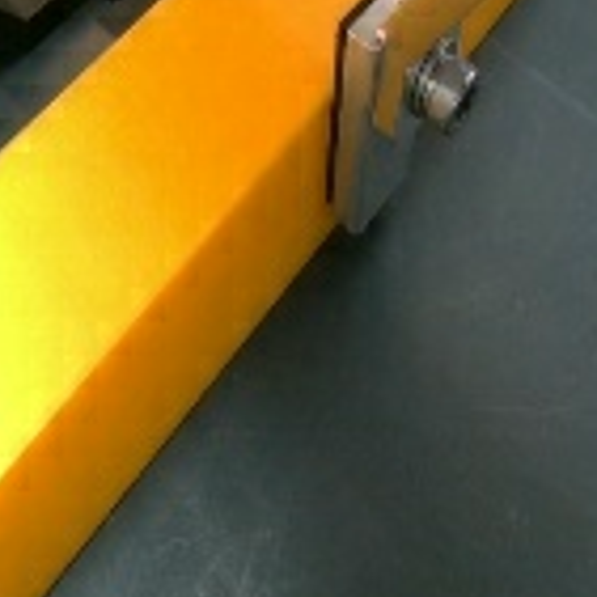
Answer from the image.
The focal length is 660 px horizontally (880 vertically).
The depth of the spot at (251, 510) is 12.8 cm.
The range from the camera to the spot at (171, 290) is 10.2 cm.
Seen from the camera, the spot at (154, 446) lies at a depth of 12.5 cm.
